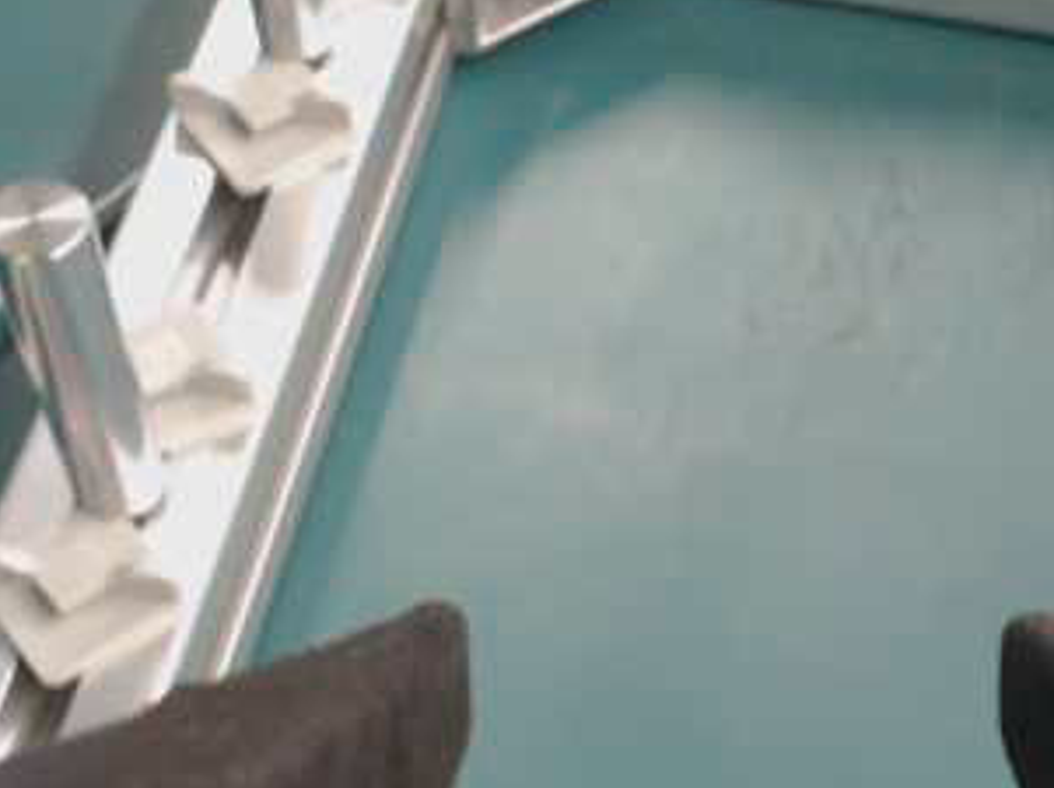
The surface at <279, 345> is 3 cm above the table.
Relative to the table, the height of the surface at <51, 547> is 3 cm.
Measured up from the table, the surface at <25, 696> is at 3 cm.
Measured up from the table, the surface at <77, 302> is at 7 cm.
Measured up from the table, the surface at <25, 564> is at 4 cm.
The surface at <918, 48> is 0 cm above the table.
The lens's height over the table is 27 cm.
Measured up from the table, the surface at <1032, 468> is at 0 cm.
